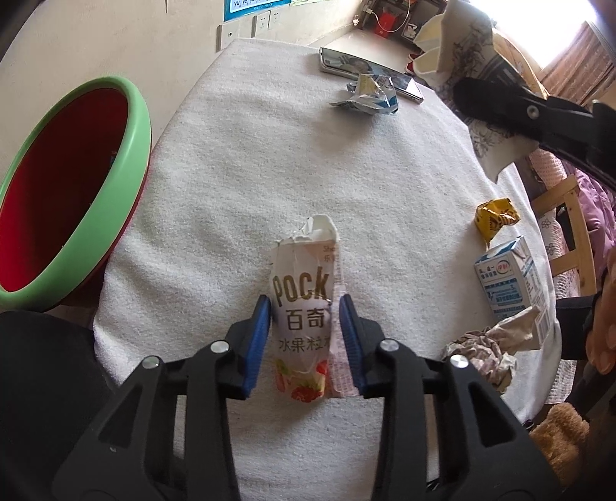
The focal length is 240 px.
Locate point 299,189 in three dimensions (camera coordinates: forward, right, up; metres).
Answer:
(0.174, -0.006, 0.046)

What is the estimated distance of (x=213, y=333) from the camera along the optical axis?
5.08 inches

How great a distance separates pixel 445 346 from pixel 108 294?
0.251 metres

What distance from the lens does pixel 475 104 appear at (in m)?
0.066

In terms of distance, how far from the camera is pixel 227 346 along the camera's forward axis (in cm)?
7.8

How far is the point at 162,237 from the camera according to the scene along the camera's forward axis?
0.456 feet

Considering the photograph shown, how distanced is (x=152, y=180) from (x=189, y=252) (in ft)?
0.230

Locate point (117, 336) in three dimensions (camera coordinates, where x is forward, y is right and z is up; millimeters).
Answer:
(110, -124, -58)

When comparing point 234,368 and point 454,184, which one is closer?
point 234,368

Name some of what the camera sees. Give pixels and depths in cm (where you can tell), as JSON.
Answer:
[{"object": "white tablecloth", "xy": [269, 154], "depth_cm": 17.9}, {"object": "crumpled paper wad", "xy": [481, 351], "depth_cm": 11.7}, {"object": "yellow wrapper", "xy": [495, 218], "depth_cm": 17.8}, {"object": "torn white Pocky wrapper", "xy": [304, 278], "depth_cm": 11.1}, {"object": "milk carton", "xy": [512, 278]}]

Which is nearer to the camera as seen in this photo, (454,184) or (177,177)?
(177,177)

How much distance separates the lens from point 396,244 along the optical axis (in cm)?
17.8

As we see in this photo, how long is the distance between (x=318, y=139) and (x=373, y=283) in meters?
0.132

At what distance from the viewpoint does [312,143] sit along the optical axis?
19.3 cm

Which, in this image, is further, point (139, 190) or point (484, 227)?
point (484, 227)

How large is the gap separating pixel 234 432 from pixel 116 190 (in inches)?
6.81

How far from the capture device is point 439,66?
0.063 metres

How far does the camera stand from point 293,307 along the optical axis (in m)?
0.110
